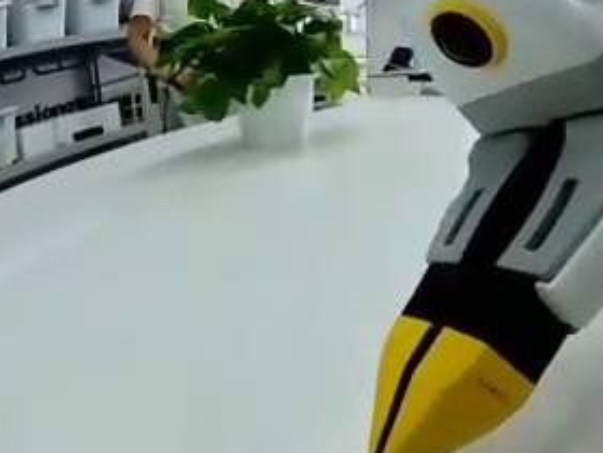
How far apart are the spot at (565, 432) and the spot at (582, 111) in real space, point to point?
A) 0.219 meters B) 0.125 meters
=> B
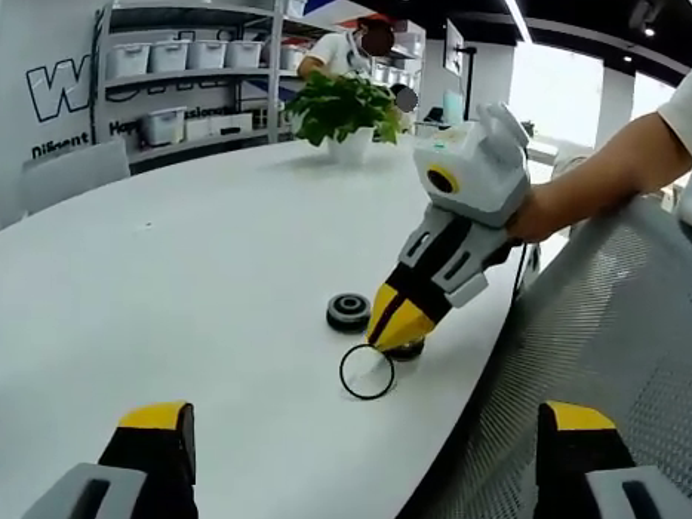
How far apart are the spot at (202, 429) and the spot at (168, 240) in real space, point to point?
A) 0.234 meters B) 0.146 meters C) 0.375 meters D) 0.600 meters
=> C
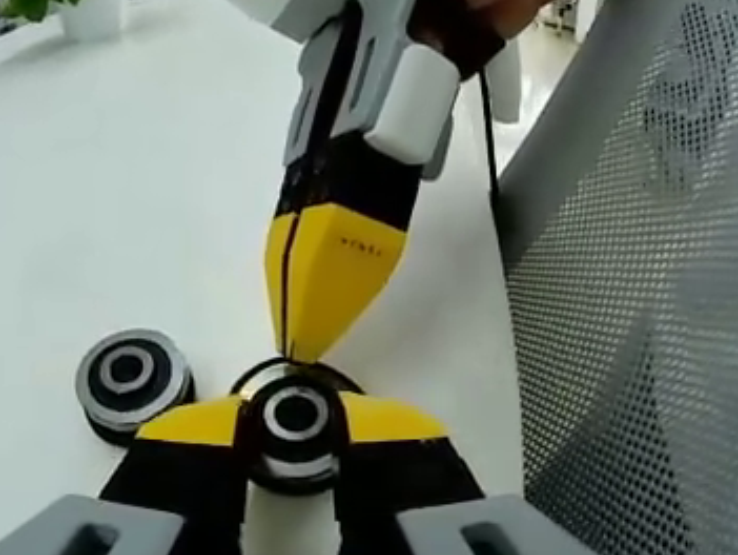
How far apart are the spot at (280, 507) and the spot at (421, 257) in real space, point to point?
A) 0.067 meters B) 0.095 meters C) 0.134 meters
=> C
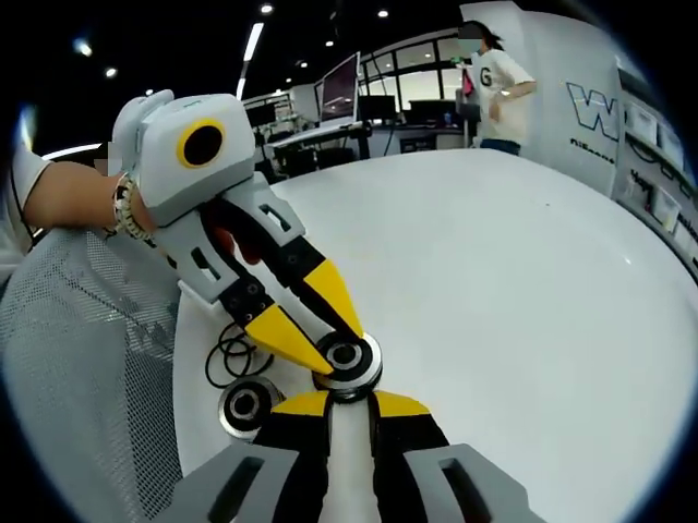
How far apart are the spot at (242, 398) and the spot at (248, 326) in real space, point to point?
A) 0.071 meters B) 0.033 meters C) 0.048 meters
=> C
